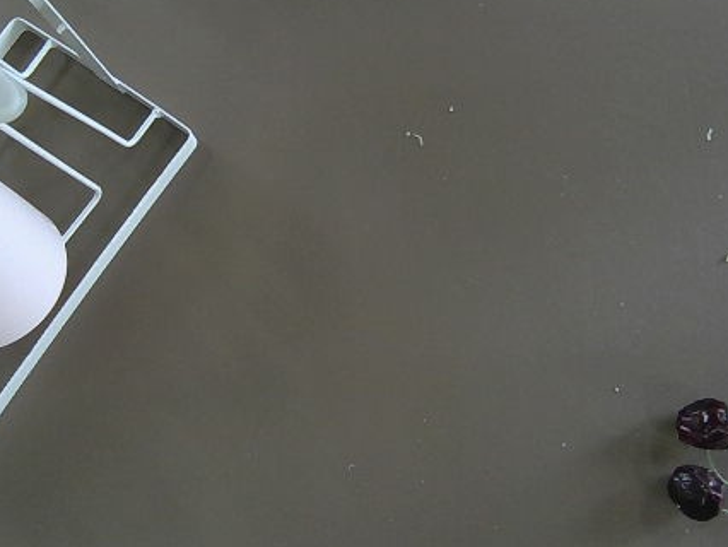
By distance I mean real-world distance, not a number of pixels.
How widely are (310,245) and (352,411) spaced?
94 mm

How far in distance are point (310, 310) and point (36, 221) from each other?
15.5 cm

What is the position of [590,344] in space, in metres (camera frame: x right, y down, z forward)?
(0.123, 0.038, 0.438)

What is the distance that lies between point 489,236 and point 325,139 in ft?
0.356

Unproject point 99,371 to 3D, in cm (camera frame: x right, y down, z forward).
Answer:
(-14.5, 5.4, 43.6)

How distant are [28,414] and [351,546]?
188mm

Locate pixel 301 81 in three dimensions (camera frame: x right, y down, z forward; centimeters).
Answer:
(-3.6, -11.2, 46.0)

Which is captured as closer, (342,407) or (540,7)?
(342,407)

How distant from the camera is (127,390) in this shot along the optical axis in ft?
1.425

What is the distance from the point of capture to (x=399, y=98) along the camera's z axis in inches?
18.04

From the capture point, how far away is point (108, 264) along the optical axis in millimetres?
444

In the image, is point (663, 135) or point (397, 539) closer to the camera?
point (397, 539)

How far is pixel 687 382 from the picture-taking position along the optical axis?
0.435 m

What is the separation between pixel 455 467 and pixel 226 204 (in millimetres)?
192

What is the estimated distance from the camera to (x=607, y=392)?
434 millimetres

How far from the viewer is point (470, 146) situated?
0.454m

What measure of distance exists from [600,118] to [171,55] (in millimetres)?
252

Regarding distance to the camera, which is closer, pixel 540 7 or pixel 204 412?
pixel 204 412

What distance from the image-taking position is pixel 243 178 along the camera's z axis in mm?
451

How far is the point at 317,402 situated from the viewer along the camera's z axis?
17.07 inches

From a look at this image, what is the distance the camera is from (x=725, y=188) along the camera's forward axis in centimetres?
45.0
